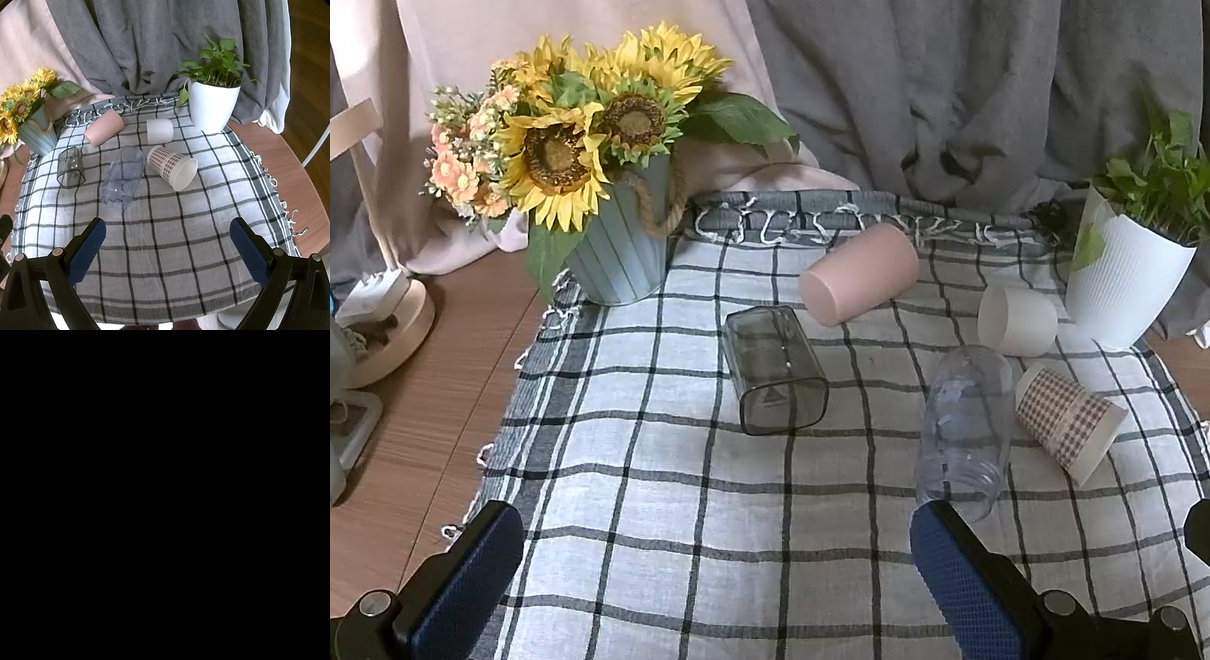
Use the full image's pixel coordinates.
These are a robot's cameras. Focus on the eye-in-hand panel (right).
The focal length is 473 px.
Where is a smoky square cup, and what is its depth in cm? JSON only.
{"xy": [774, 369], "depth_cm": 40.8}
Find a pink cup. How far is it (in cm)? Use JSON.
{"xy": [858, 276], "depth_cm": 41.2}
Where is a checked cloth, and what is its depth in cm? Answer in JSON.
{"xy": [723, 586], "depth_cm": 28.3}
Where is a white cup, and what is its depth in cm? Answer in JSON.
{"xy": [1016, 320], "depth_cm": 35.5}
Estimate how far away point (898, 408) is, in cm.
36.9
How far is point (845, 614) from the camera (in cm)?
26.2
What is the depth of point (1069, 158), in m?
0.452
